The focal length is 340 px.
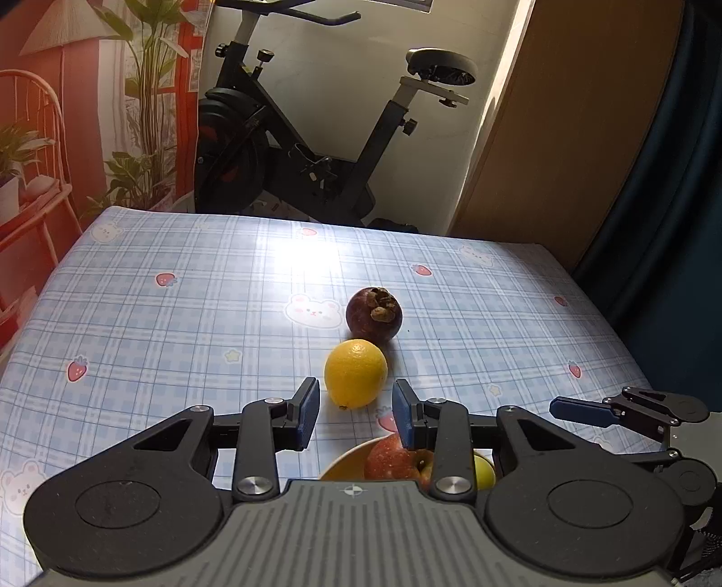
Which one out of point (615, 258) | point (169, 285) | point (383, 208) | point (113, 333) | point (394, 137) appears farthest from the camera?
point (383, 208)

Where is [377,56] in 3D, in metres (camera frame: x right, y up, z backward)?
(0.086, 0.925, -1.002)

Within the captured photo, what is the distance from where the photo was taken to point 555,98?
18.56 inches

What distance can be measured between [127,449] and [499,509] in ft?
0.271

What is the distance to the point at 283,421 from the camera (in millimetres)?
99

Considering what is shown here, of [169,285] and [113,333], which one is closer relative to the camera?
[113,333]

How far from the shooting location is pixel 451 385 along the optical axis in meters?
0.349

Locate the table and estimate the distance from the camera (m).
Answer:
[181,316], 0.338 m

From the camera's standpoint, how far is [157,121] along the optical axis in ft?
2.477

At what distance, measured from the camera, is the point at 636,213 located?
50.8cm

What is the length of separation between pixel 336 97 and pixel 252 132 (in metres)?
0.401

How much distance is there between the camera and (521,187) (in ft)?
2.009

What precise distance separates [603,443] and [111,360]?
58.1 cm

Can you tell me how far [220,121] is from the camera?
0.980 meters

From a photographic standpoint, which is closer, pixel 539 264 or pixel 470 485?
pixel 470 485

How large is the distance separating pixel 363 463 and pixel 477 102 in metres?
1.265

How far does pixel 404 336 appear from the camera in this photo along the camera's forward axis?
15.32 inches

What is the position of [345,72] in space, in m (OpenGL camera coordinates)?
(-0.035, 0.898, -1.077)
